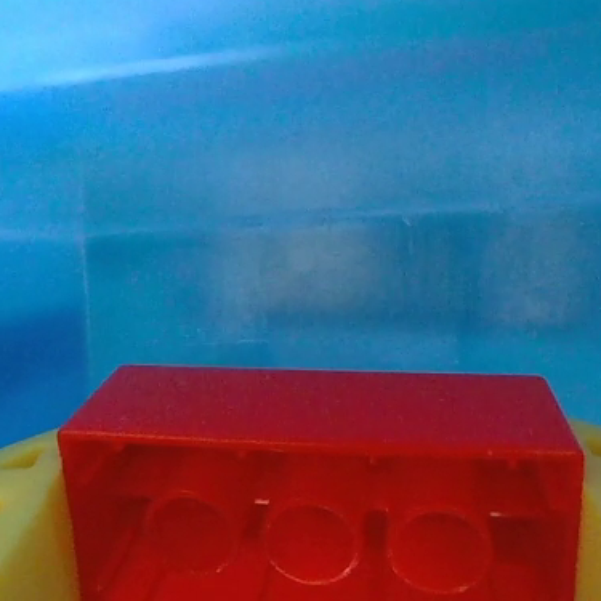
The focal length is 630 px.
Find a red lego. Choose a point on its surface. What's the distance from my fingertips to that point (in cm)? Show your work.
Where the fingertips would meet: pixel (313, 457), depth ≈ 9.3 cm
Red lego: pixel (225, 484), depth ≈ 7.4 cm
Forward = object depth - fingertip depth = 7.4 - 9.3 = -1.9 cm
Right of the fingertips ≈ -1.1 cm
Down from the fingertips ≈ -0.4 cm
Straight-line distance = √(forward² + right² + down²) = √((-1.9)² + (-1.1)² + (-0.4)²) = 2.2 cm
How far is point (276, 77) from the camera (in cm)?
13.7
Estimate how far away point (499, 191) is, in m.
0.126
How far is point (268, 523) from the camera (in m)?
0.072
